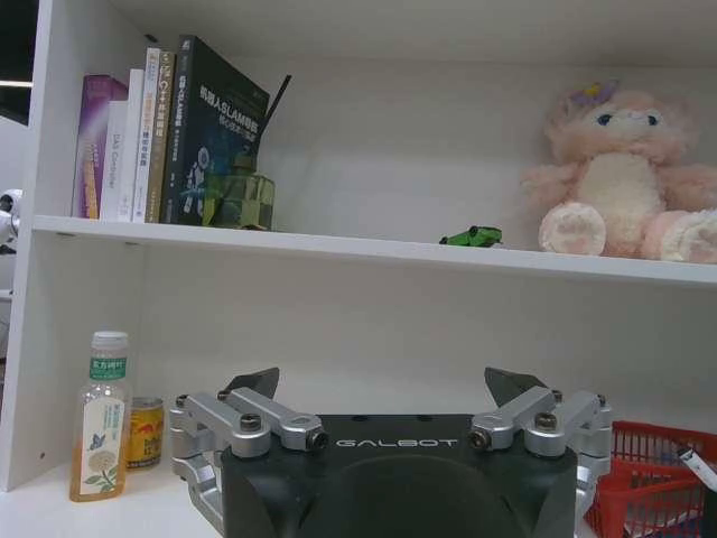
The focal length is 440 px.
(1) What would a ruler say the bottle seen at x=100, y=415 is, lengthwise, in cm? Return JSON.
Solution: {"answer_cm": 20.9}
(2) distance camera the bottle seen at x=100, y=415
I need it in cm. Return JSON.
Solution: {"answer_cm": 53.5}
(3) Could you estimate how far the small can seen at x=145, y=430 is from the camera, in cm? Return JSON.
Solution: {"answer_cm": 62.2}
